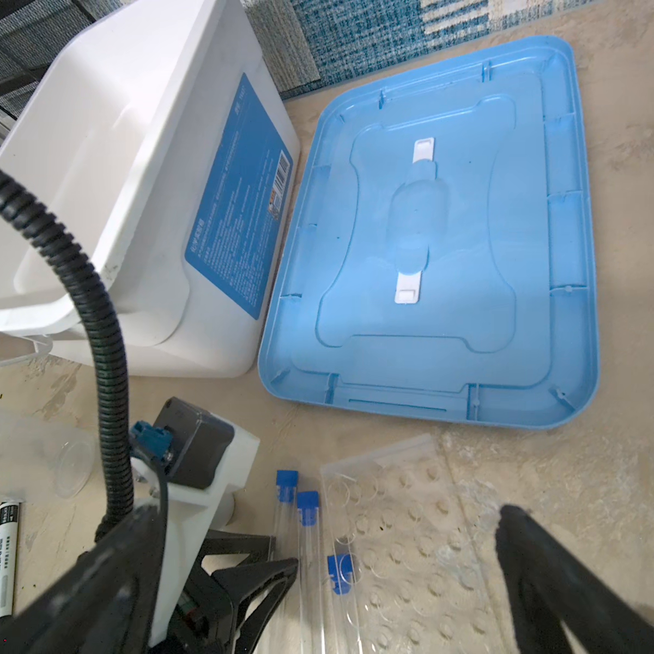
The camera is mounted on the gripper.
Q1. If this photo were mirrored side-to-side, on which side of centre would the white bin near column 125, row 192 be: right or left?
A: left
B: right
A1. B

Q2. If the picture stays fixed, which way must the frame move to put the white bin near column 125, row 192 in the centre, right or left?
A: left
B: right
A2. A

